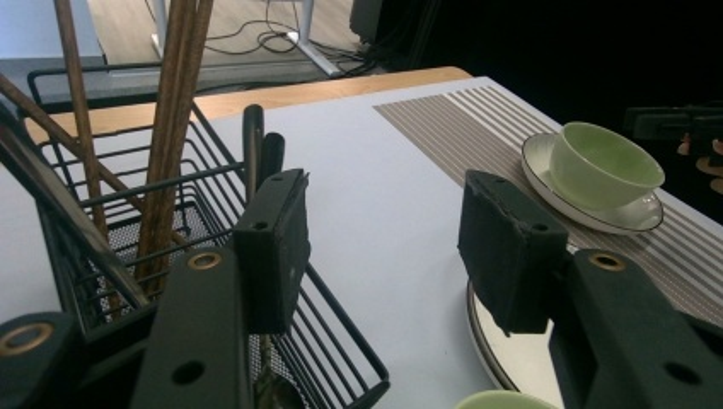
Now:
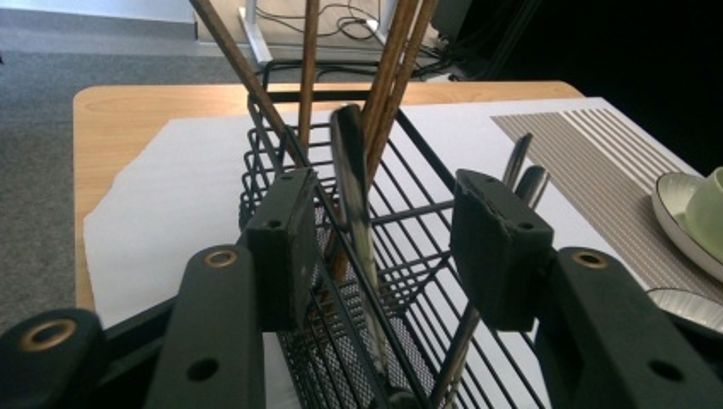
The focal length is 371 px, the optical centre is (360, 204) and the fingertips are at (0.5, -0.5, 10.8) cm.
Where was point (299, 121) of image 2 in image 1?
[78, 131]
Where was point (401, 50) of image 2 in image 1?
[187, 49]
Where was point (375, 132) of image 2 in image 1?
[171, 128]
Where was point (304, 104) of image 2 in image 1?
[78, 110]
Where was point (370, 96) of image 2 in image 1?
[158, 96]
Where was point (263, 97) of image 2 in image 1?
[31, 109]
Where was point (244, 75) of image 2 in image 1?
[4, 90]
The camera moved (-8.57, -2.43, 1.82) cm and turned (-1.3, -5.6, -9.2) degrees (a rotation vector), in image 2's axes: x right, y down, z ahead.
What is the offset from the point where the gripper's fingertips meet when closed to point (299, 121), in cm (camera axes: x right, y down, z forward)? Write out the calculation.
Same point in image 1: (78, 131)
Lens distortion: small
Without the rotation = (78, 131) rotated by (1.3, 5.6, 9.2) degrees = (145, 88)
Parallax in x = 145 - 299 = -154 px
Pixels from centre = 145 - 360 = -215 px
Depth = (focal length * move right - pixels from centre * move ahead) / parallax = (371 * (-8.57) - (-215) * 1.82) / (-154) = (-3179.47 - (-391.3)) / (-154) = -2788.17 / (-154) = 18.1 cm
Right of the camera = (x - centre x) * depth / focal length = (299 - 360) * 18.1 / 371 = -3.0 cm
Down from the camera = (y - centre y) * depth / focal length = (121 - 204) * 18.1 / 371 = -4.0 cm
From the fingertips = (right, down, depth) - fingertips = (-3.0, -4.0, 18.1) - (0.5, -0.5, 10.8) = (-3.5, -3.5, 7.3) cm
Is that point where the fingertips would close? no
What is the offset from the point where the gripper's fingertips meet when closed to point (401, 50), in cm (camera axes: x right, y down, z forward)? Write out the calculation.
Same point in image 1: (187, 49)
Lens distortion: small
Without the rotation = (187, 49) rotated by (1.3, 5.6, 9.2) degrees = (254, 23)
Parallax in x = 254 - 401 = -147 px
Pixels from centre = 254 - 360 = -106 px
Depth = (focal length * move right - pixels from centre * move ahead) / parallax = (371 * (-8.57) - (-106) * 1.82) / (-147) = (-3179.47 - (-192.92)) / (-147) = -2986.55 / (-147) = 20.3 cm
Right of the camera = (x - centre x) * depth / focal length = (401 - 360) * 20.3 / 371 = 2.2 cm
Down from the camera = (y - centre y) * depth / focal length = (50 - 204) * 20.3 / 371 = -8.4 cm
From the fingertips = (right, down, depth) - fingertips = (2.2, -8.4, 20.3) - (0.5, -0.5, 10.8) = (1.7, -7.9, 9.5) cm
Is that point where the fingertips would close? no
